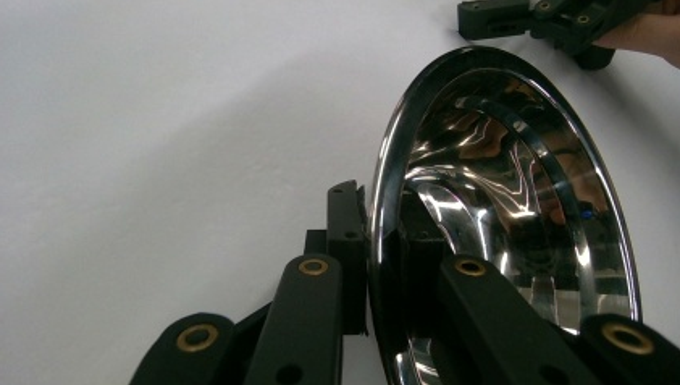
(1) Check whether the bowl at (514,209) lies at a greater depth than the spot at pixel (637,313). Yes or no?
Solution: Yes
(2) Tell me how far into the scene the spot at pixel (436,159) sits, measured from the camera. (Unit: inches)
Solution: 6.2
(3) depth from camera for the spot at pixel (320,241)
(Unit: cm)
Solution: 9.2
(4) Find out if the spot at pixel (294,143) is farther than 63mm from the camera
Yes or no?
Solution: Yes
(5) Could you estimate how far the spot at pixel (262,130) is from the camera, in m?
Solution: 0.151
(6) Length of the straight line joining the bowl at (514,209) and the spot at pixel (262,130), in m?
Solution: 0.122
